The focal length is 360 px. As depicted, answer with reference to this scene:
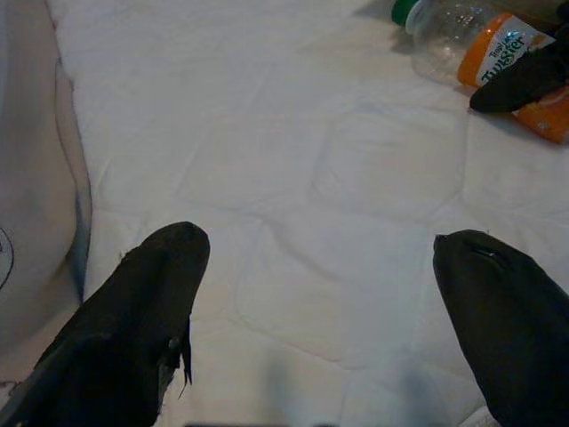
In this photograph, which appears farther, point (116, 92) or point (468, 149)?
point (116, 92)

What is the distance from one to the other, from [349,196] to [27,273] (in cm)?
25.5

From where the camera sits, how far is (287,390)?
0.764 feet

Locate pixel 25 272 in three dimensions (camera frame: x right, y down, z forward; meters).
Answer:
(-0.200, 0.044, 0.277)

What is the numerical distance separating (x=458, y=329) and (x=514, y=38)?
26.8 centimetres

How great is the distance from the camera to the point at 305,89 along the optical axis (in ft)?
1.197

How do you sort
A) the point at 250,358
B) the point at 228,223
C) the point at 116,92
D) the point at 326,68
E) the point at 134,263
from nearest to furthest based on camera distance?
the point at 134,263 < the point at 250,358 < the point at 228,223 < the point at 326,68 < the point at 116,92

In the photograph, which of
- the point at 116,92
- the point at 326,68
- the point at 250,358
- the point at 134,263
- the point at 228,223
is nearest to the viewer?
the point at 134,263

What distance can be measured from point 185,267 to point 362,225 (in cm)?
20.3

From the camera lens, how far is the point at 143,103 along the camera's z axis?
43.3 centimetres

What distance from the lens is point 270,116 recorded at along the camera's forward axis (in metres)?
0.357

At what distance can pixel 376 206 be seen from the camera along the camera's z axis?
0.276 meters

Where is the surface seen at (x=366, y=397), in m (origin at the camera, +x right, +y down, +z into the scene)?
(0.050, 0.115, 0.230)

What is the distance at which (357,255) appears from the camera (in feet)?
0.860

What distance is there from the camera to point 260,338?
0.249 meters

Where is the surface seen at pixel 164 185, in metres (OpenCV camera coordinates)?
(-0.118, -0.028, 0.349)

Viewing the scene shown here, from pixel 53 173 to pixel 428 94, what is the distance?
38.0 centimetres

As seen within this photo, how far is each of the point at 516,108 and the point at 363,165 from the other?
0.119m

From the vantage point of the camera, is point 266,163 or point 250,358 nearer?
point 250,358

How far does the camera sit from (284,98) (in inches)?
14.40

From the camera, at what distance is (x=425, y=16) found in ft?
1.090

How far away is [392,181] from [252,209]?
4.51 inches

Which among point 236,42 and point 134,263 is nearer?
point 134,263
